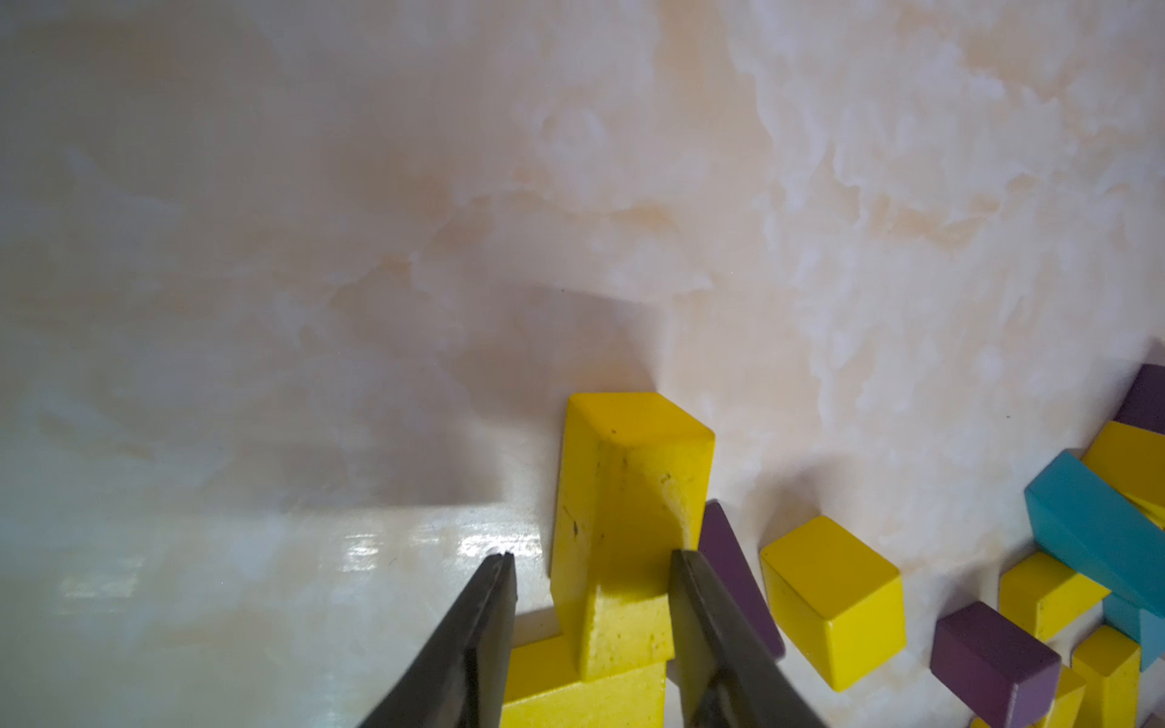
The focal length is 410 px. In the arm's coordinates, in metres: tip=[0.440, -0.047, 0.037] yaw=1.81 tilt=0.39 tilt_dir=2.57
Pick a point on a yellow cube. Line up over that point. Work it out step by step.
Yellow cube: pixel (832, 599)
Where the gripper would land: (587, 578)
Gap right in the picture ≈ 0.077 m
Gap up in the picture ≈ -0.025 m
Picture right, in the arm's axes = (cos(yaw), sin(yaw)) = (cos(1.81), sin(1.81)) = (-0.237, 0.972)
Picture up, in the arm's axes = (-sin(yaw), cos(yaw)) = (-0.972, -0.237)
Move = gap right × picture right + gap up × picture up = 0.077 × (-0.237, 0.972) + (-0.025) × (-0.972, -0.237) = (0.006, 0.081) m
New position = tip + move = (0.440, -0.047) + (0.006, 0.081) = (0.446, 0.034) m
Distance to move = √(0.006² + 0.081²) = 0.081 m
Already lined up (within 0.02 m)? 0.081 ≥ 0.02, so no
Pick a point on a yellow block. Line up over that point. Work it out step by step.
Yellow block: pixel (629, 505)
Where the gripper would land: (587, 578)
Gap right in the picture ≈ 0.009 m
Gap up in the picture ≈ 0.019 m
Picture right, in the arm's axes = (cos(yaw), sin(yaw)) = (cos(1.81), sin(1.81)) = (-0.237, 0.972)
Picture up, in the arm's axes = (-sin(yaw), cos(yaw)) = (-0.972, -0.237)
Move = gap right × picture right + gap up × picture up = 0.009 × (-0.237, 0.972) + 0.019 × (-0.972, -0.237) = (-0.021, 0.004) m
New position = tip + move = (0.440, -0.047) + (-0.021, 0.004) = (0.419, -0.043) m
Distance to move = √((-0.021)² + 0.004²) = 0.021 m
Already lined up (within 0.02 m)? 0.021 ≥ 0.02, so no
